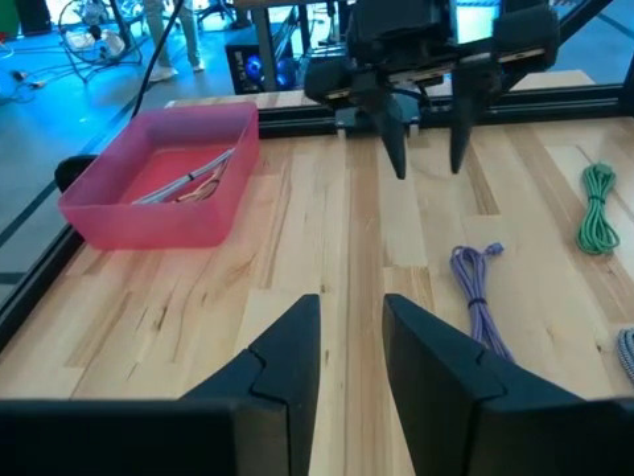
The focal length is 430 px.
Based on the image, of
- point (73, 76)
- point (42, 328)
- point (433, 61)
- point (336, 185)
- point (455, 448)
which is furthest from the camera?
point (73, 76)

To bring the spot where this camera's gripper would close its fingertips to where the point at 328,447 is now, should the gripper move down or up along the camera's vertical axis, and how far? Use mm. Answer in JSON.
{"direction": "down", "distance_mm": 128}

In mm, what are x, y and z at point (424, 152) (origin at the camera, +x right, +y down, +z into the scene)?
(149, -118, 593)

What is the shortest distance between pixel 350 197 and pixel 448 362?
469 millimetres

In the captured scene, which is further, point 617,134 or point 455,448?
point 617,134

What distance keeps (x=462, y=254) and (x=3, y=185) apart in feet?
9.474

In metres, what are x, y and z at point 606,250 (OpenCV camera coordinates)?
(0.278, 0.012, 0.408)

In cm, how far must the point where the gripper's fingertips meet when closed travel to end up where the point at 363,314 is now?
28.6

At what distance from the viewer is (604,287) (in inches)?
14.94

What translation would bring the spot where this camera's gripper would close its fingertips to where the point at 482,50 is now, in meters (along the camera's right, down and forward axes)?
(0.106, -0.150, 0.188)

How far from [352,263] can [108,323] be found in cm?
24.8

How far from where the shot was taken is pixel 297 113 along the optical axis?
0.701 meters

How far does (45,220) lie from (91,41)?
2850mm

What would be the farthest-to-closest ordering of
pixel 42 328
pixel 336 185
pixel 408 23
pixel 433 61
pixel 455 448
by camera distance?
pixel 336 185, pixel 42 328, pixel 433 61, pixel 408 23, pixel 455 448

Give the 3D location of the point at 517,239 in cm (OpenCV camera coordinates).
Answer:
(20.6, 0.2, 43.9)

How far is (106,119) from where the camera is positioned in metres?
3.115

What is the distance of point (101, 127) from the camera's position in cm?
301.7

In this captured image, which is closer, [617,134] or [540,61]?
[540,61]

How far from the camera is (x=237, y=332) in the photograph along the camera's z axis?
0.389 metres

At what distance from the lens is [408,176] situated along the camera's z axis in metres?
0.551

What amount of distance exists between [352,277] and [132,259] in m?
0.253

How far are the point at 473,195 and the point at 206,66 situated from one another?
363.5 centimetres

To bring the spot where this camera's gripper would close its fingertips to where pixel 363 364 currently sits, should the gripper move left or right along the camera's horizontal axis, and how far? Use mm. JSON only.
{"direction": "right", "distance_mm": 29}

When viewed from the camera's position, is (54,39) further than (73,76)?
Yes

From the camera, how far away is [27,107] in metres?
3.472

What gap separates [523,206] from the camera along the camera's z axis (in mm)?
480

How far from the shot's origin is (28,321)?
0.429 m
